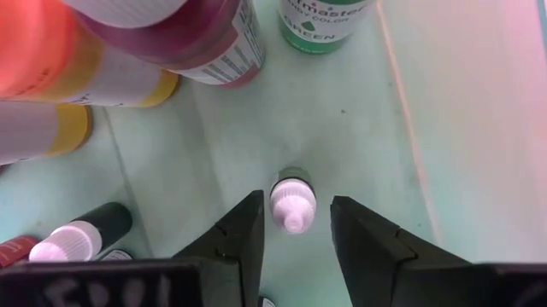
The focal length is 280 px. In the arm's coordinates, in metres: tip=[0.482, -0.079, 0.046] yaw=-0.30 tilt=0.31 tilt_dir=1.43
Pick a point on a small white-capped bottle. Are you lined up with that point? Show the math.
Small white-capped bottle: at (291, 203)
Going straight down, the gripper lands at: (301, 204)
Gap right in the image ≈ -0.003 m
Gap up in the image ≈ 0.003 m
Image right, in the arm's axes = (cos(yaw), sin(yaw)) = (cos(-0.30), sin(-0.30)) = (0.955, -0.296)
Image up, in the arm's axes = (-sin(yaw), cos(yaw)) = (0.296, 0.955)
Move = gap right · image right + gap up · image up = -0.003 · (0.955, -0.296) + 0.003 · (0.296, 0.955) = (-0.002, 0.004) m
New position = tip + move = (0.482, -0.079) + (-0.002, 0.004) = (0.480, -0.075) m
Distance to move = √((-0.002)² + 0.004²) = 0.004 m
Lined up (within 0.02 m)? 0.004 < 0.02, so yes
